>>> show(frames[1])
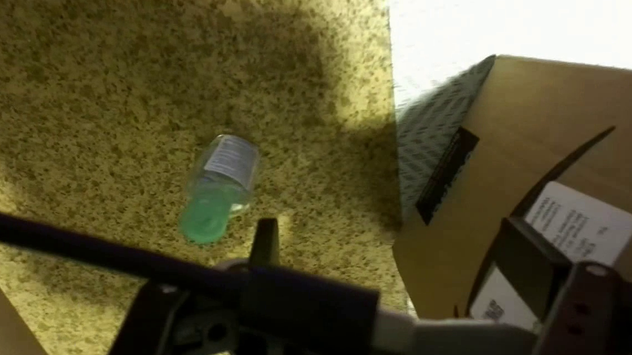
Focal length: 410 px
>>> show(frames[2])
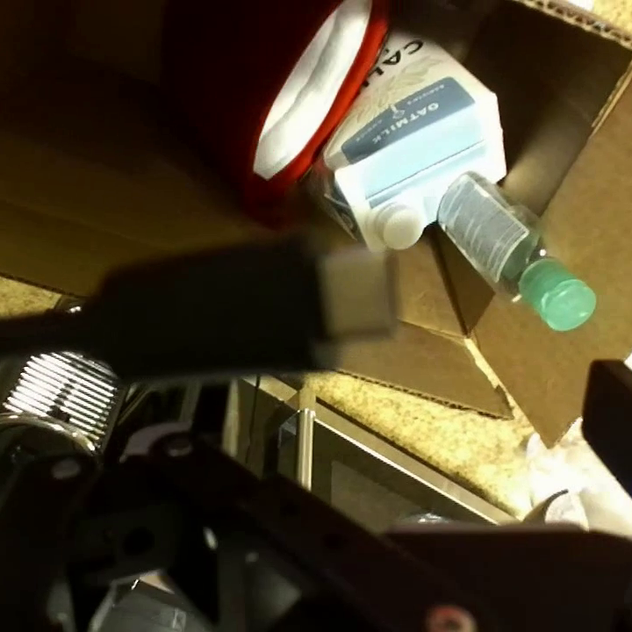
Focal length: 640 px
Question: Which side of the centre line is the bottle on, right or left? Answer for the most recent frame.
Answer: right

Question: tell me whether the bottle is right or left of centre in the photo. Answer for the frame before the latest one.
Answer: left

